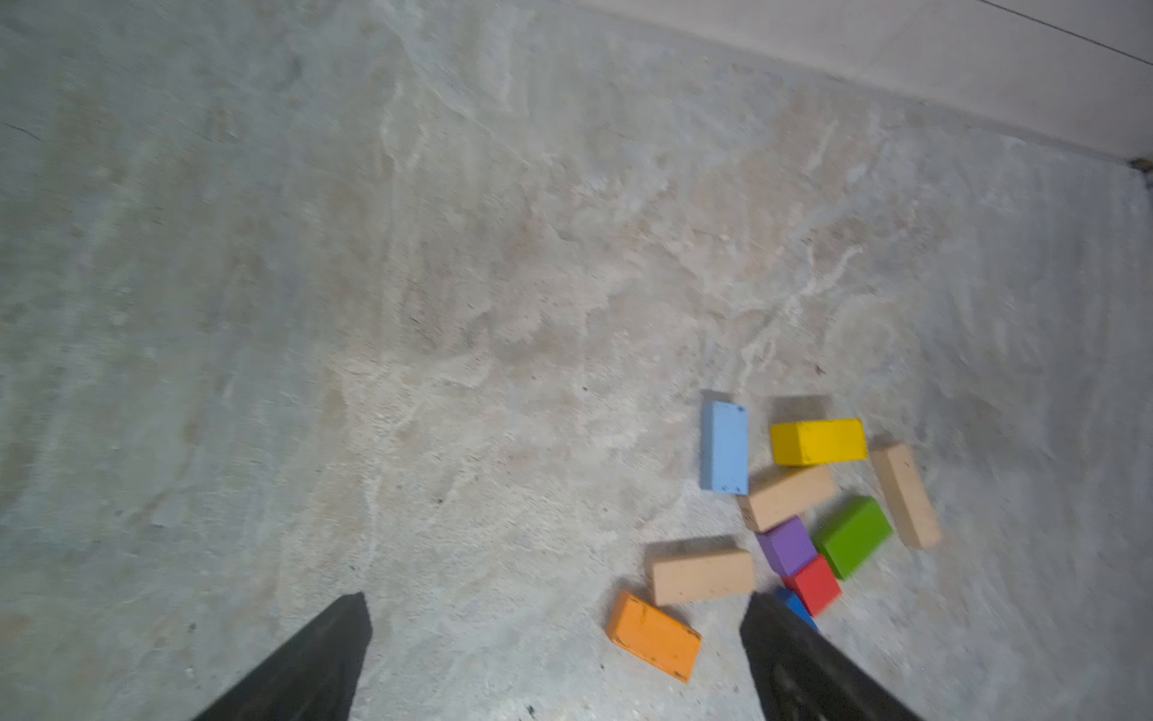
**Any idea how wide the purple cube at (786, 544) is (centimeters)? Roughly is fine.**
about 3 centimeters

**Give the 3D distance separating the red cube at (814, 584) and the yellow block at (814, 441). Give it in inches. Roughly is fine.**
about 4 inches

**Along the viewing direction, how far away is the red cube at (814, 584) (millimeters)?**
about 288 millimeters

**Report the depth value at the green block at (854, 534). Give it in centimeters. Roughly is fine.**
about 30 centimeters

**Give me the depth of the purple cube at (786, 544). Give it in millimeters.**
about 288 millimeters

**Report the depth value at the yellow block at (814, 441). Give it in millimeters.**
about 292 millimeters

